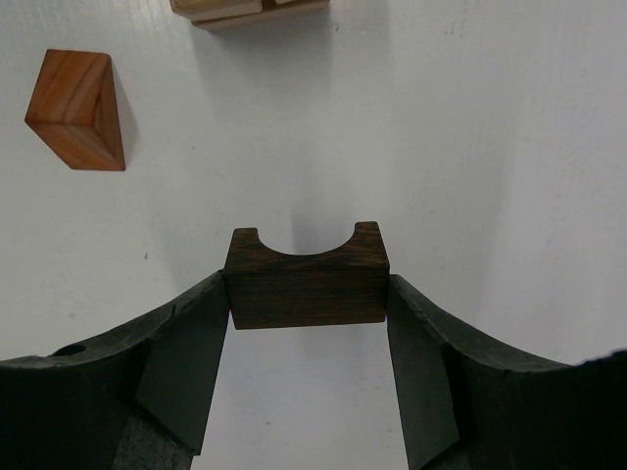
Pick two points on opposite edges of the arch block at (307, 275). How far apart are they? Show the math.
True span ≈ 5.8 cm
Opposite edges: (225, 280), (388, 271)
Span in the image = √((388 - 225)² + (280 - 271)²) = 163 px
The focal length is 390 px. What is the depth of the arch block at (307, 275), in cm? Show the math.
Depth = focal length · true span / span in the image = 390 · 5.8 / 163 = 13.9 cm
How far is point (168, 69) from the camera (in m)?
0.192
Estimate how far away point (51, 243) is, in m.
0.225
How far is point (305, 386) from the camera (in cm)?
28.7
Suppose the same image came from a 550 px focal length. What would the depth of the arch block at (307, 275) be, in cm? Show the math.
Depth = focal length · true span / span in the image = 550 · 5.8 / 163 = 19.6 cm
